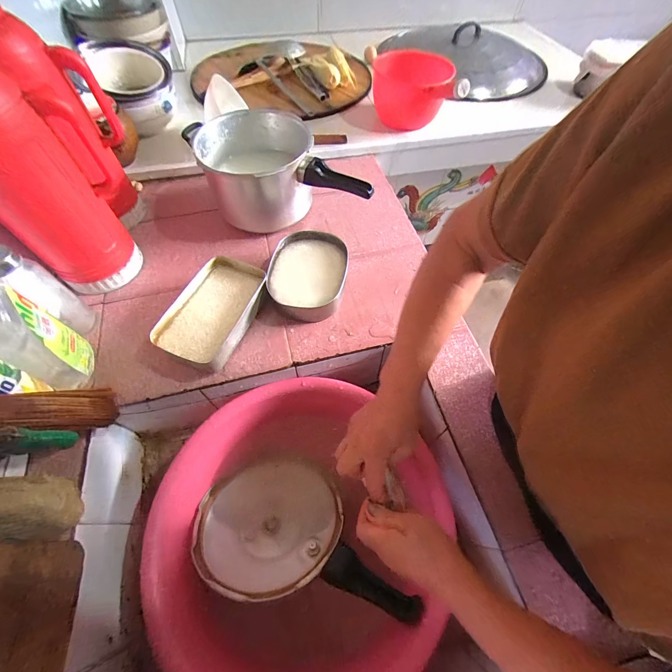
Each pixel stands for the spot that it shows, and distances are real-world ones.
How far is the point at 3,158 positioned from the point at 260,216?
338 mm

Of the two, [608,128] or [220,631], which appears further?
[220,631]

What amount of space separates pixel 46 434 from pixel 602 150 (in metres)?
0.50

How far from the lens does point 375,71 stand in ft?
2.53

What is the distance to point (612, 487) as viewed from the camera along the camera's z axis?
0.705ft

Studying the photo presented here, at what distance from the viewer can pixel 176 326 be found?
0.50 m

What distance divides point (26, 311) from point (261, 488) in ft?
1.38

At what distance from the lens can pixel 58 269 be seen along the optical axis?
20.24 inches

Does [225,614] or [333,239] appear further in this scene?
[333,239]

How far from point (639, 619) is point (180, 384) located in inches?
21.25

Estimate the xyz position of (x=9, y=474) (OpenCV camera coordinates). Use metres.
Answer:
(-0.377, 0.159, 0.363)

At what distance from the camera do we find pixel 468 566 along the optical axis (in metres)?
0.29

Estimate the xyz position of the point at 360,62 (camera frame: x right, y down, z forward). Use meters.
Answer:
(0.079, -0.884, 1.020)

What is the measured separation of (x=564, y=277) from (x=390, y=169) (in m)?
0.72

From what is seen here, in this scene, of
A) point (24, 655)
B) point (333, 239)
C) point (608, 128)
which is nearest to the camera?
point (608, 128)

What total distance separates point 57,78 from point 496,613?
854 mm

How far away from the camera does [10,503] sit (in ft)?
1.06

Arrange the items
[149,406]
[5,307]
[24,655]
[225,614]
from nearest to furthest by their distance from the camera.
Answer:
[24,655] → [5,307] → [225,614] → [149,406]

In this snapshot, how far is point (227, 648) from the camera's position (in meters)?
0.39

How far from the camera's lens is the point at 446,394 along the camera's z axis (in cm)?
48.0

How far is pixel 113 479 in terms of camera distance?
0.48 meters

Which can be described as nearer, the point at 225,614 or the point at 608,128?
the point at 608,128

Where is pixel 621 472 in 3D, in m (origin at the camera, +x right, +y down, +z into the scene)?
(0.187, 0.090, 0.207)
